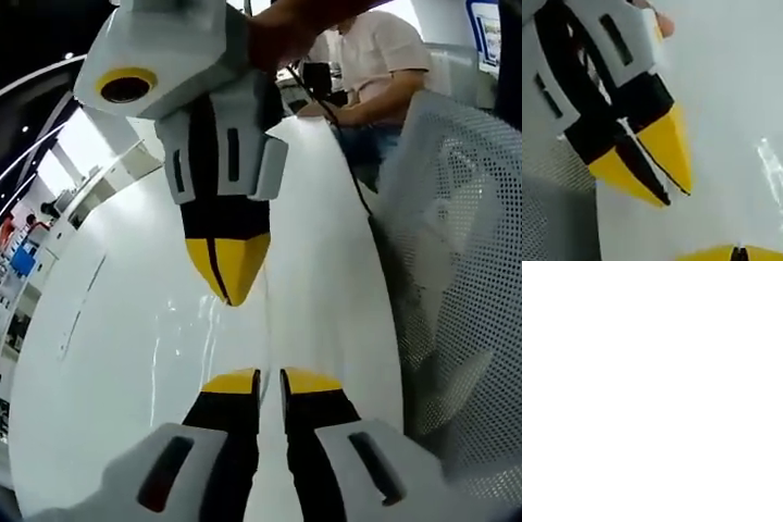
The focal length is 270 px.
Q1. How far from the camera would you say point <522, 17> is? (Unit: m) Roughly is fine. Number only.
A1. 0.12

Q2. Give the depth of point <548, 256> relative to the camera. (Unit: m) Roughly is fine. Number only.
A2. 0.20

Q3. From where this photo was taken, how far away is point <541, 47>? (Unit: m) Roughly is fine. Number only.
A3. 0.13

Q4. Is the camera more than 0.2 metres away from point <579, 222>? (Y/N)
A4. Y

